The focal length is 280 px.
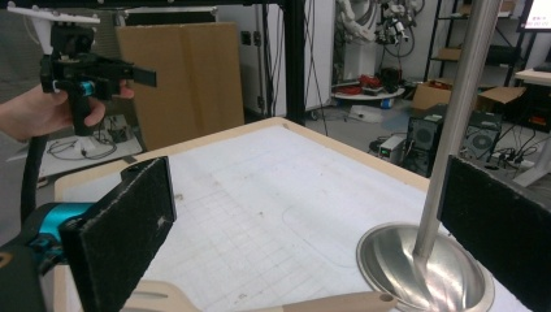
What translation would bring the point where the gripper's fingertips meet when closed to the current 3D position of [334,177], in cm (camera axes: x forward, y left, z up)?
(41.4, -10.1, -3.4)

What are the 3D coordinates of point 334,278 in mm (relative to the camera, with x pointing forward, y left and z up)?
(327, -69, -143)

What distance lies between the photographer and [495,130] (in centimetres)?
145.7

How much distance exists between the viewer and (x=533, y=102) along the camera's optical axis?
2.220 meters

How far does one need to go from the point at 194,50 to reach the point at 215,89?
0.958 ft

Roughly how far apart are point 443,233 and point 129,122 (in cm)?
249.5

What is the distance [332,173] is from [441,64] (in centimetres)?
313.9

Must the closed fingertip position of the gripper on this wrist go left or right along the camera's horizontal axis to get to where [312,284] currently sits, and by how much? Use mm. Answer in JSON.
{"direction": "right", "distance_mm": 34}

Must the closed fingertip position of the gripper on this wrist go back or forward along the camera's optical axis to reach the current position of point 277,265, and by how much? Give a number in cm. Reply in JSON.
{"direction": "forward", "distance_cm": 23.6}

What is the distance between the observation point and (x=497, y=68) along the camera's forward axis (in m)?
2.484

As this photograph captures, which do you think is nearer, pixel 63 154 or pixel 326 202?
pixel 326 202

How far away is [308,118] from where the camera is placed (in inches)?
105.72

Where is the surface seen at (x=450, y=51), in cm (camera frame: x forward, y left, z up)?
(276.7, -172.6, 102.8)

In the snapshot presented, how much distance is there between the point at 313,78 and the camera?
8.311 feet

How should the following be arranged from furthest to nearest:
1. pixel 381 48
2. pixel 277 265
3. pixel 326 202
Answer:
1. pixel 381 48
2. pixel 326 202
3. pixel 277 265

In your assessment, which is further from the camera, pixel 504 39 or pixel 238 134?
pixel 504 39

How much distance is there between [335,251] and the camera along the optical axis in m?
0.364

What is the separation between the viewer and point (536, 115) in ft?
7.291

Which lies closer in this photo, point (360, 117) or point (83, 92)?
point (83, 92)

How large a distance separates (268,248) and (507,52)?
298.1 cm

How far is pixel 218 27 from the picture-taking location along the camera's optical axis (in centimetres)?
189.0

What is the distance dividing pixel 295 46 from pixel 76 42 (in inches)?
46.73

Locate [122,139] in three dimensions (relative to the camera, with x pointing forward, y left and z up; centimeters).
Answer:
(214.7, 116.5, 12.0)

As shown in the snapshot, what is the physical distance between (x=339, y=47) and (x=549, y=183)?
2219mm

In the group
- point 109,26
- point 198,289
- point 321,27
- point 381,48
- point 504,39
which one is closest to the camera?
point 198,289

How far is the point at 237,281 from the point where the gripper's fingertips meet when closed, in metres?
0.265

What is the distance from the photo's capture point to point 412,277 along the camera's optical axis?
315mm
